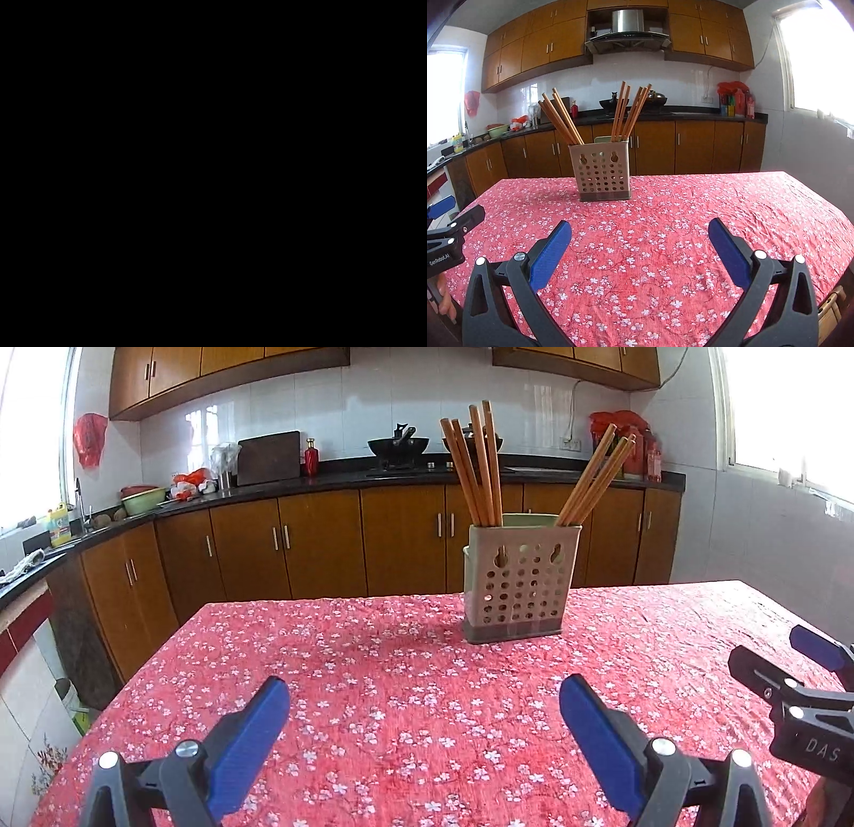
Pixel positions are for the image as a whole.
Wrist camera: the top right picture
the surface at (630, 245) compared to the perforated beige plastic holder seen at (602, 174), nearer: The surface at (630, 245)
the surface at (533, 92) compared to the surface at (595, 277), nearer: The surface at (595, 277)
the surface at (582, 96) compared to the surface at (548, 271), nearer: The surface at (548, 271)
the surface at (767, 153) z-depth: 1.52 m
